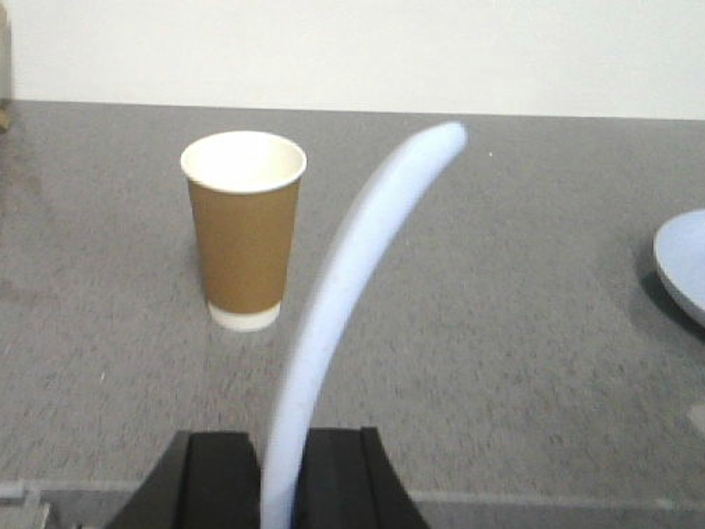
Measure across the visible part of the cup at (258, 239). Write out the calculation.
Actual size ≈ 14.7 cm
Endpoints: (237, 131), (274, 320)
Size in pixels = √((274 − 237)² + (320 − 131)²) = 193 px
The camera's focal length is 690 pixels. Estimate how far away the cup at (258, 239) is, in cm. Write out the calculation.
Depth = focal length × actual size / size in pixels = 690 × 14.7 / 193 = 52.6 cm
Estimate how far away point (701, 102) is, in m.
0.886
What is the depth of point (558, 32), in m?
0.842
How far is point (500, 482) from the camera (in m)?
0.431
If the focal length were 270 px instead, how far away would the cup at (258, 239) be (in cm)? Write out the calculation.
Depth = focal length × actual size / size in pixels = 270 × 14.7 / 193 = 20.6 cm
